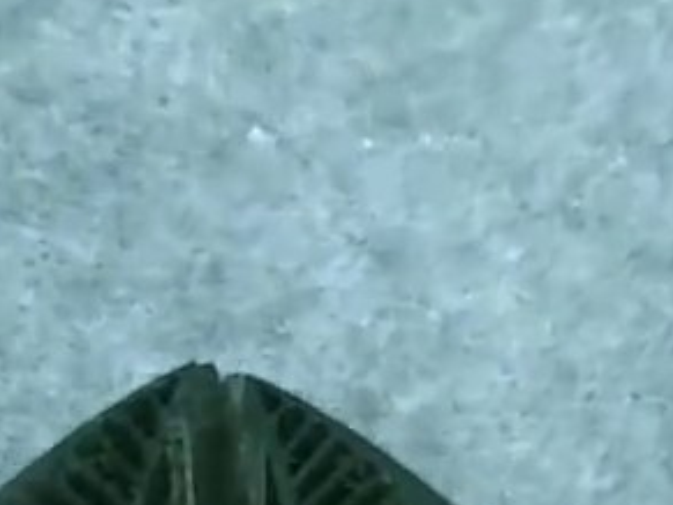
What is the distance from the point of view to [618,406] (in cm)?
13.1

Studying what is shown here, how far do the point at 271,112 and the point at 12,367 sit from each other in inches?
1.79

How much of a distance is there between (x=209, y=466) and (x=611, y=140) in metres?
0.06

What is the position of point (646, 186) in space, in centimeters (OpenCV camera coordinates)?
(3.6, -0.8, 12.3)

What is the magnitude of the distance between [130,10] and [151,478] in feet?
0.17

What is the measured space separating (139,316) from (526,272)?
4.7 cm

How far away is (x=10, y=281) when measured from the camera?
126 mm

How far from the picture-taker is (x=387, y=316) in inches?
5.03

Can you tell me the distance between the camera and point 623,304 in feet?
0.42

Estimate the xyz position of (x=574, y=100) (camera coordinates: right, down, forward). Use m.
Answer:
(0.027, -0.018, 0.121)

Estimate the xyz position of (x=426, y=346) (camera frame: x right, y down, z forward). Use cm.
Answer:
(1.1, 1.1, 12.9)

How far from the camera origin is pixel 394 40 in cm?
11.9

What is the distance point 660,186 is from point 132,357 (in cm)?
6.7

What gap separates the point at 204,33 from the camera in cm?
11.8

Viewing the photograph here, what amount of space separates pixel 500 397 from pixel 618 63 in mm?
43

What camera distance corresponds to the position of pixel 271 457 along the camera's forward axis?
0.363 feet

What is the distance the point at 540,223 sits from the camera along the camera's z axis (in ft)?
0.41

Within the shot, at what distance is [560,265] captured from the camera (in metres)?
0.13
